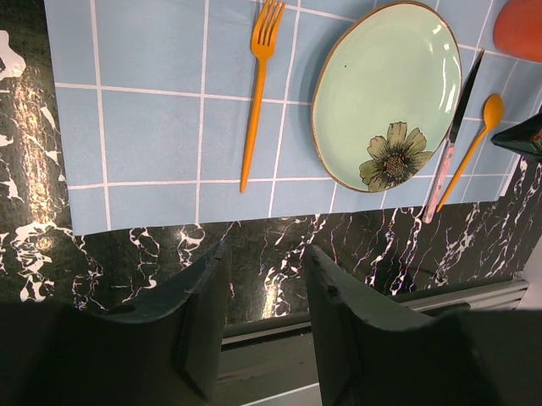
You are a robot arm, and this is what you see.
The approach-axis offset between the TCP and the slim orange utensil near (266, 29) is 223mm.
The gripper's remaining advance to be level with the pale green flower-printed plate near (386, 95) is 248mm.
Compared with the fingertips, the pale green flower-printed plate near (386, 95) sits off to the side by 127mm to the right.
